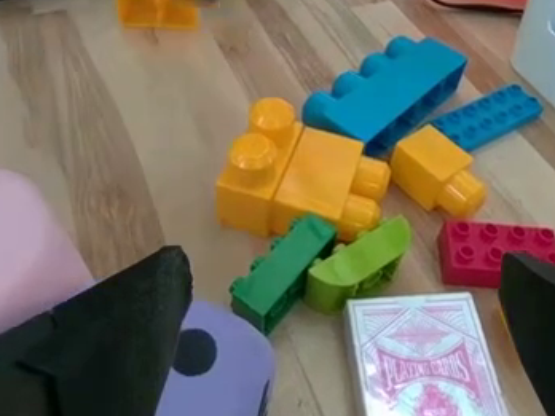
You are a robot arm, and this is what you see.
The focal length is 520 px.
Rotate this picture by 180°. Which side is the red block at (476, 243) on relative to the chunky blue plastic block at (383, 99), left or right?
A: right
B: left
Answer: B
After trading the spots of the chunky blue plastic block at (383, 99) and the red block at (476, 243), which way would the red block at (476, 243) have moved in the picture, right or left?
A: right
B: left
Answer: B
A list sorted from nearest to farthest from the camera puts the pink-and-white card at (429, 394) before the chunky blue plastic block at (383, 99). Is that order wrong or correct?
A: wrong
B: correct
Answer: B
Mirror this picture across its vertical midline: is the pink-and-white card at (429, 394) now left or right of centre?
A: right
B: left
Answer: B
As a diptych made by cutting this image in two, which panel shows the pink-and-white card at (429, 394), right or left?
A: left
B: right
Answer: B
